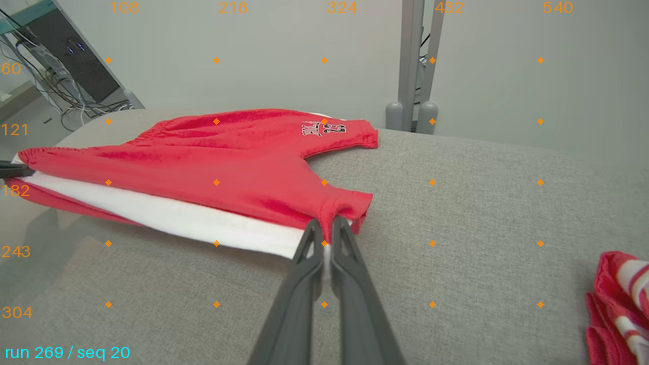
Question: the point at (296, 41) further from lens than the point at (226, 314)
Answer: yes

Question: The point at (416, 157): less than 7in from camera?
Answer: no

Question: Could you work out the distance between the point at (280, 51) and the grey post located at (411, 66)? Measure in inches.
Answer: 11.8in

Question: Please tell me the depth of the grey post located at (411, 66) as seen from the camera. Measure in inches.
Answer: 19.8in

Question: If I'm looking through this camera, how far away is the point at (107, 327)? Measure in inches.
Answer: 8.0in

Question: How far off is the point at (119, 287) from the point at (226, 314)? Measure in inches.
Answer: 4.6in

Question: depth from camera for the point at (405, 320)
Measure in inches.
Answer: 7.0in

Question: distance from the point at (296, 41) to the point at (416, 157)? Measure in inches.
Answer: 16.2in

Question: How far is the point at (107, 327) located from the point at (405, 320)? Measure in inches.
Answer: 9.7in

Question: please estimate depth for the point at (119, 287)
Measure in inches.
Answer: 8.9in

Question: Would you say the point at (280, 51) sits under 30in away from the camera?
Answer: yes

